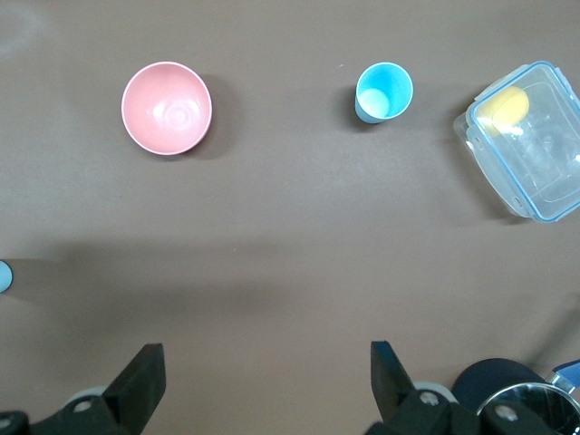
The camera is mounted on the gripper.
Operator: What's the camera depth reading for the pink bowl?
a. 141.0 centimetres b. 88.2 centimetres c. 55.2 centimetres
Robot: c.
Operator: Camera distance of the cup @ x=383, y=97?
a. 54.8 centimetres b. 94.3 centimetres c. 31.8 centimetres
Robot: a.
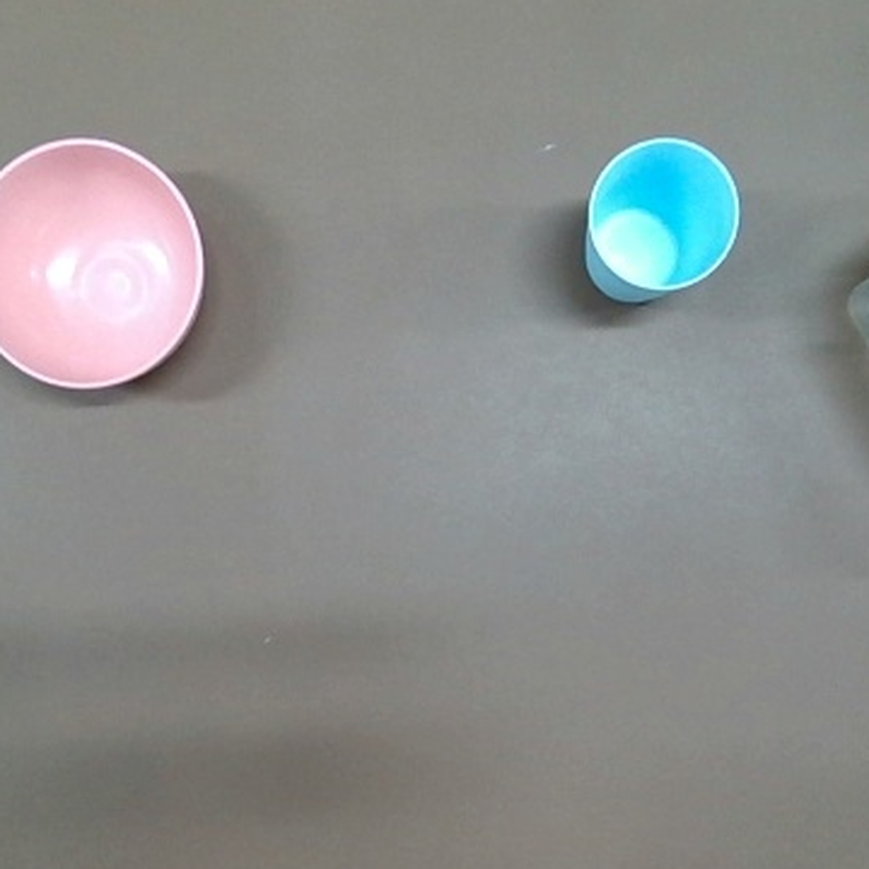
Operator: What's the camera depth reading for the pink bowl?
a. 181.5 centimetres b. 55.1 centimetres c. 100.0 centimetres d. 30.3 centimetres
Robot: b.
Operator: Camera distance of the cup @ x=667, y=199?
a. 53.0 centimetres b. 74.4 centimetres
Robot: a.
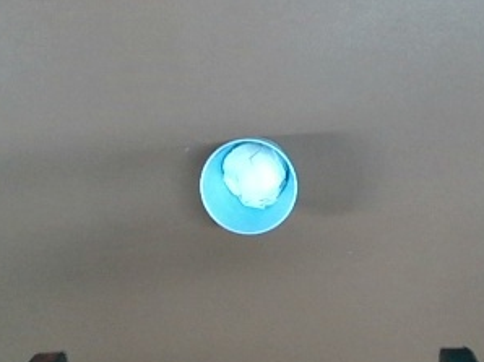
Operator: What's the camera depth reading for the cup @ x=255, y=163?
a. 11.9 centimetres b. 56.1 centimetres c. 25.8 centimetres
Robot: b.
